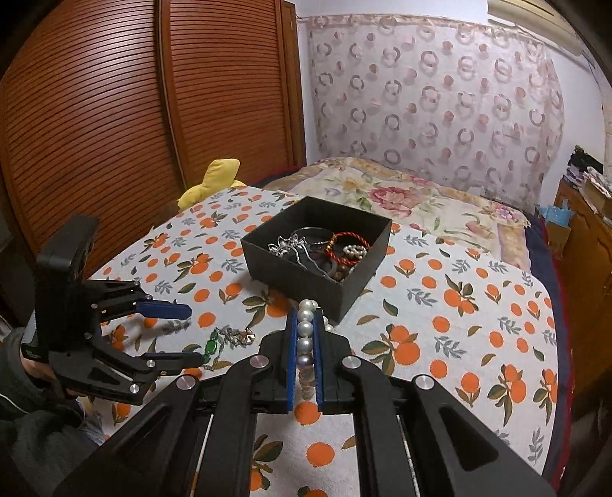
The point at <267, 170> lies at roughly 1.243 meters from the camera.
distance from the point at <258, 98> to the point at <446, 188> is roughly 1.140 meters
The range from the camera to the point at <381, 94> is 1.585 meters.
